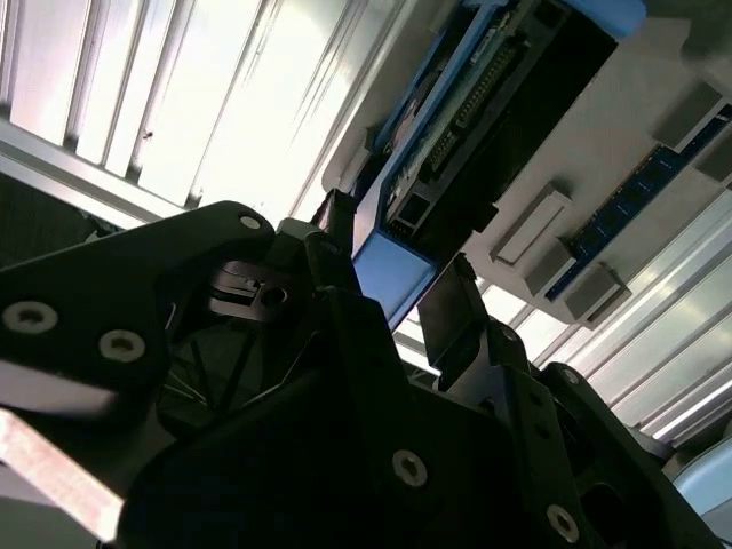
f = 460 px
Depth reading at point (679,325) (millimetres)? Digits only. 326
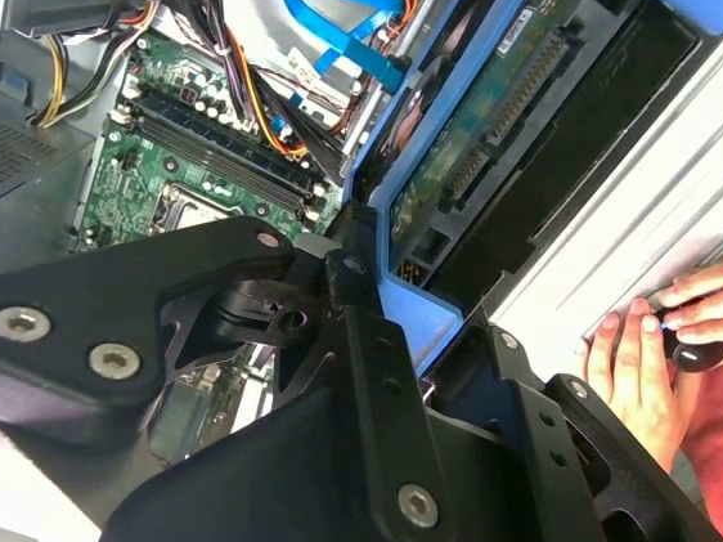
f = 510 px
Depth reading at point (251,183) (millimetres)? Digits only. 389
